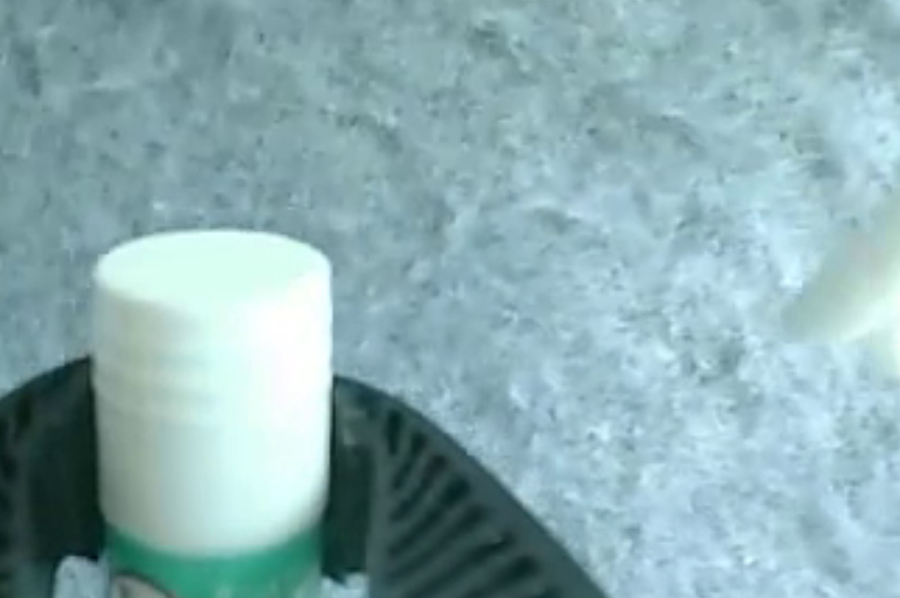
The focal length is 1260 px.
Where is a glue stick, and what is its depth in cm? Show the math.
Pixel: (208, 317)
Edges: (107, 533), (320, 533)
Size in pixels = 320 - 107 = 213 px
Actual size ~ 1.9 cm
Distance = focal length * actual size / size in pixels = 1260 * 1.9 / 213 = 11.2 cm
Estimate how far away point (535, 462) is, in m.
0.182
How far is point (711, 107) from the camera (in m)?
0.188
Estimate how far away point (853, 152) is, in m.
0.191
